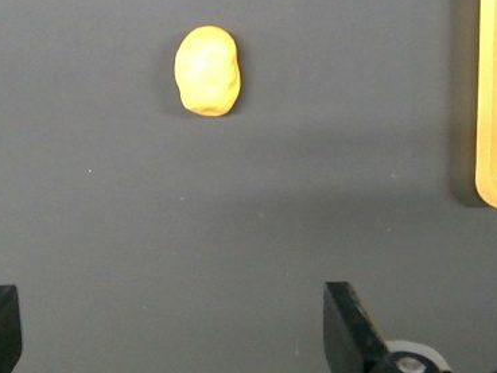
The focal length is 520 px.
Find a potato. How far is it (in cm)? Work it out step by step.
Position in the image: (208, 70)
Edge pixels: (208, 26), (208, 116)
Span in pixels = 116 - 26 = 90 px
Physical span ≈ 9.2 cm
Distance from the camera = focal length * physical span / span in pixels = 520 * 9.2 / 90 = 53.2 cm
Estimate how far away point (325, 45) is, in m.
0.562
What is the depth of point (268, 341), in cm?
63.6
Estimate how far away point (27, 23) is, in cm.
57.2
